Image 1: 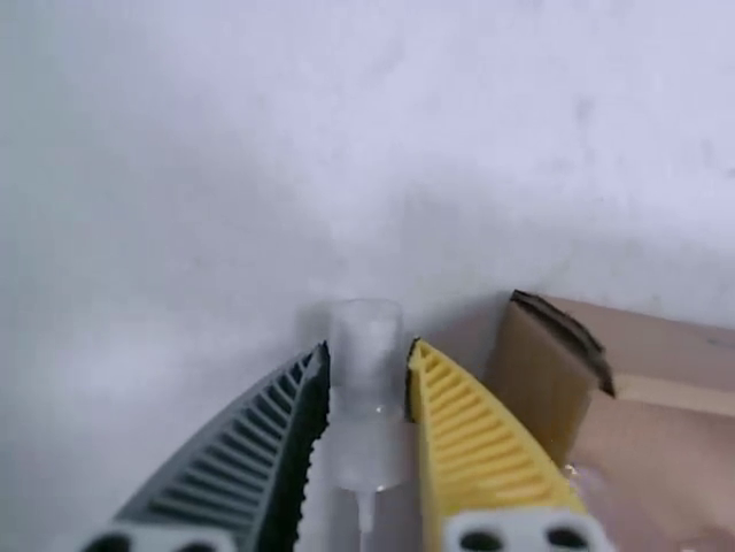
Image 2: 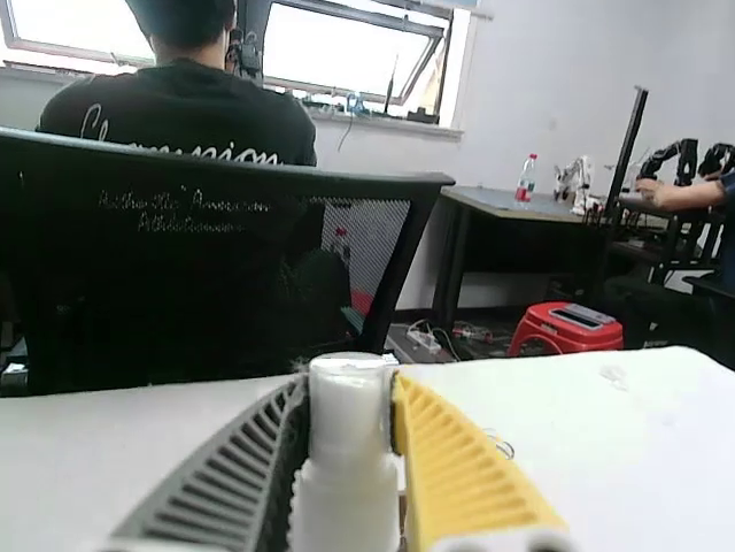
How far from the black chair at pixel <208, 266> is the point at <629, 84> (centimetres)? 261.0 centimetres
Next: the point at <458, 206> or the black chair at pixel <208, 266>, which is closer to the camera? The black chair at pixel <208, 266>
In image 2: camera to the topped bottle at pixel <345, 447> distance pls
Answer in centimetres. 12.4 centimetres
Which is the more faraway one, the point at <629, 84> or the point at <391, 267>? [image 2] The point at <629, 84>
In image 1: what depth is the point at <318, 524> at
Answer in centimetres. 16.1 centimetres
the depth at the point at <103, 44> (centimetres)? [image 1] 12.8 centimetres
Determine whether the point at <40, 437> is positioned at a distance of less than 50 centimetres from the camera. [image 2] Yep
